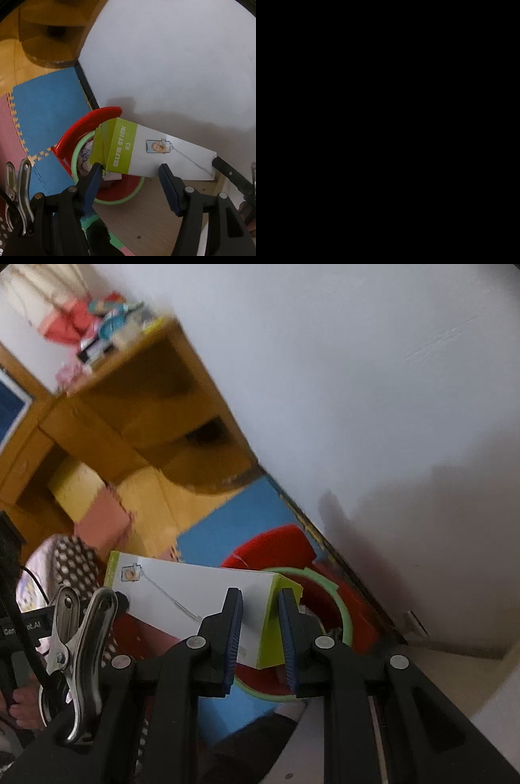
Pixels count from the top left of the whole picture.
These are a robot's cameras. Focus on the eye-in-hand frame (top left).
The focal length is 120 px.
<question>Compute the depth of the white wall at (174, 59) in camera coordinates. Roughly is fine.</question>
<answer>Around 28cm</answer>
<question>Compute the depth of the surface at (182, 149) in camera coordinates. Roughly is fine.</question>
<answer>Around 14cm</answer>
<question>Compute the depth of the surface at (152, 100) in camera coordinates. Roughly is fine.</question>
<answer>Around 42cm</answer>
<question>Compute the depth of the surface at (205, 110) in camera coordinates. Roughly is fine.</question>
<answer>Around 29cm</answer>
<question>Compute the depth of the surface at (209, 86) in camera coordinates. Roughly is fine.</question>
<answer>Around 25cm</answer>
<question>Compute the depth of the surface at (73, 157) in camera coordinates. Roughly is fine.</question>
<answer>Around 30cm</answer>
